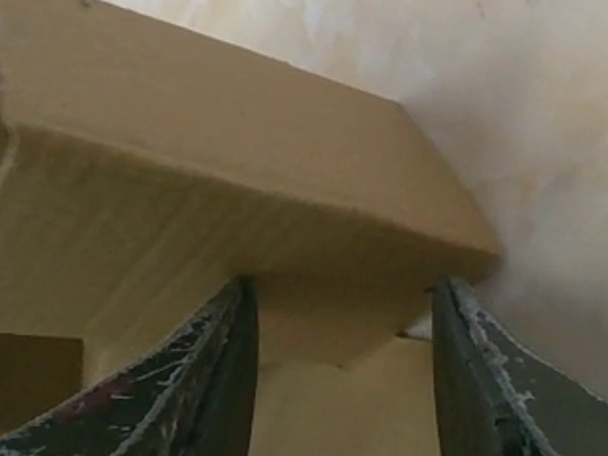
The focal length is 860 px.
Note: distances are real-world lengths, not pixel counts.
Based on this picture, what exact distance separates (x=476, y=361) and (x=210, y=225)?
0.162 feet

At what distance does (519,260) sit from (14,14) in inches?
3.73

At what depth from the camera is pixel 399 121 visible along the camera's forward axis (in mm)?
181

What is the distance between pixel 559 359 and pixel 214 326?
0.059m

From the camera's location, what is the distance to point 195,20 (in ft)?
0.988

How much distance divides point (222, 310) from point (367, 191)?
0.118 feet

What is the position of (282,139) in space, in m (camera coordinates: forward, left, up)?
(0.148, 0.004, 0.015)

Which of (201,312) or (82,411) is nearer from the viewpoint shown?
(82,411)

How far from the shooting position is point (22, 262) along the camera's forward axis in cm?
13.2

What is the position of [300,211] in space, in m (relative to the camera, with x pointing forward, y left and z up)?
(0.135, 0.000, 0.003)

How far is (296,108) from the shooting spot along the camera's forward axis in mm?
162

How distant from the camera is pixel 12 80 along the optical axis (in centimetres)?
12.1

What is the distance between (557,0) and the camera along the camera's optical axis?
15.6 cm

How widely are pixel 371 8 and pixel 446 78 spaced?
0.040 m

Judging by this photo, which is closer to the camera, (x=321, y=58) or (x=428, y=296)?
(x=428, y=296)

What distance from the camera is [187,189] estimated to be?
0.127 metres

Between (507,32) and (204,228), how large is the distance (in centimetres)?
7.5

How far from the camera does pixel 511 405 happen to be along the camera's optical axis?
0.090 meters

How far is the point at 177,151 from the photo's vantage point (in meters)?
0.126

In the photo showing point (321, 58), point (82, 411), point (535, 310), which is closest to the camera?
point (82, 411)

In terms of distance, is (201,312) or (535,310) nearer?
(201,312)

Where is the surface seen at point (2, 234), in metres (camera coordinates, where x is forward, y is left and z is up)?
(0.126, 0.043, -0.001)

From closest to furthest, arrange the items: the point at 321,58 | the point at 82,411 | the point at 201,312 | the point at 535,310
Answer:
the point at 82,411, the point at 201,312, the point at 535,310, the point at 321,58
